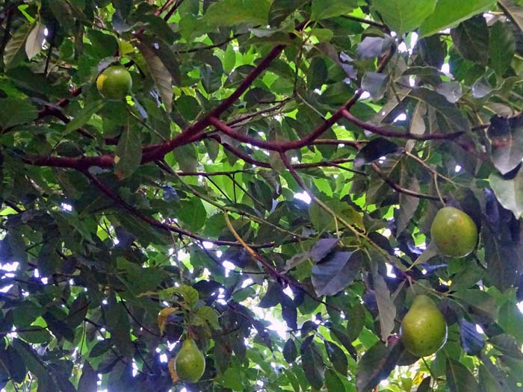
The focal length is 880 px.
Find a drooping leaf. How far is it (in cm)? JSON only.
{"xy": [384, 306], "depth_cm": 163.7}
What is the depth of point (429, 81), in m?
1.599
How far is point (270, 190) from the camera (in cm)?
235.4
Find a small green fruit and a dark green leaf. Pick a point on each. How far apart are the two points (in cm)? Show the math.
Small green fruit: at (423, 328), depth ≈ 163.9 cm
Dark green leaf: at (128, 152), depth ≈ 187.1 cm
Difference across the image ≈ 67.7 cm
Depth difference = 187.1 - 163.9 = 23.2 cm
Total distance = sqrt(difference across the image^2 + depth difference^2) = sqrt(67.7^2 + 23.2^2) = 71.6 cm
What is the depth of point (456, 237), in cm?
161.8
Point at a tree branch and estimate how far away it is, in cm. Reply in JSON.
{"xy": [156, 222], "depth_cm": 206.9}
